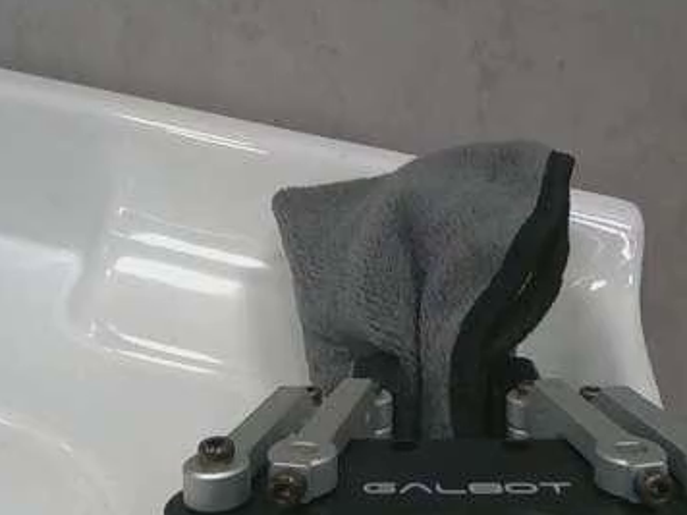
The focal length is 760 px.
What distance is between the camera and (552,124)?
1.017ft

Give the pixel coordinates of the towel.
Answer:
(433,274)

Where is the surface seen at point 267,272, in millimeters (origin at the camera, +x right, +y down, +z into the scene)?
(-30, 6, 303)

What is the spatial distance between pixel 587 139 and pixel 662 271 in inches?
2.88

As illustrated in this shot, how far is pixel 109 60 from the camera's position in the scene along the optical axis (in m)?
0.328

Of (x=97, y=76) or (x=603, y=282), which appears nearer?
(x=603, y=282)

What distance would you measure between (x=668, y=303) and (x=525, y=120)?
0.112 metres

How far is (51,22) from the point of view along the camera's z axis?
12.73 inches

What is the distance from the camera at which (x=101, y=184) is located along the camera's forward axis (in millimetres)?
316

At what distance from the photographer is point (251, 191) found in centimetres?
30.6

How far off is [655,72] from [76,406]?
0.253m

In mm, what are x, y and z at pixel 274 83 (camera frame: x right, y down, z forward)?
(-29, -75, 322)

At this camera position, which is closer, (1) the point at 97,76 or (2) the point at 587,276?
(2) the point at 587,276

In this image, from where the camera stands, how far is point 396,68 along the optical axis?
1.017 feet

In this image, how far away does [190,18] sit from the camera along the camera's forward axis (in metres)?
0.314

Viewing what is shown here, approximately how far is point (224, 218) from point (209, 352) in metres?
0.054

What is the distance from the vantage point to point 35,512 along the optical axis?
0.236 m
